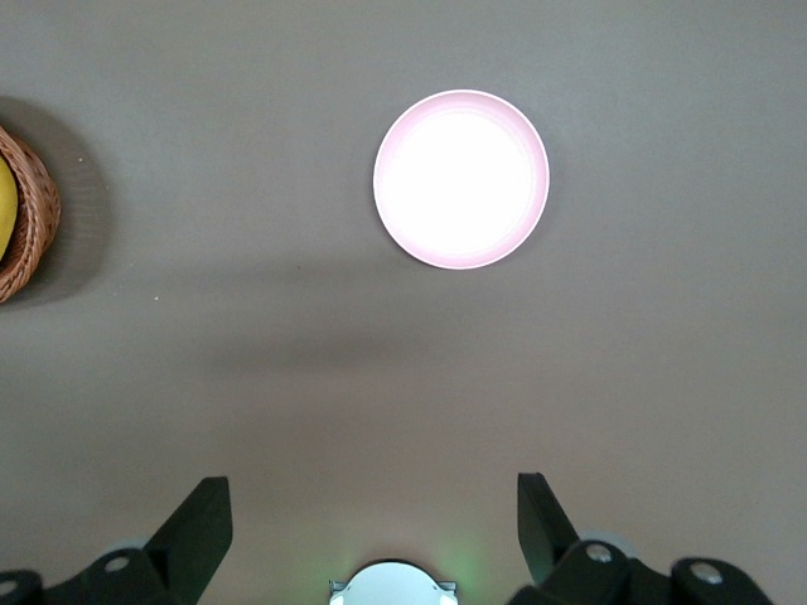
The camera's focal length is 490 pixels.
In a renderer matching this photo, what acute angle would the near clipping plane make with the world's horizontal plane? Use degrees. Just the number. 14
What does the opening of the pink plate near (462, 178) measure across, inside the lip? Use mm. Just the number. 177
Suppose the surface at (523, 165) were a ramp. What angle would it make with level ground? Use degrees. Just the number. 10
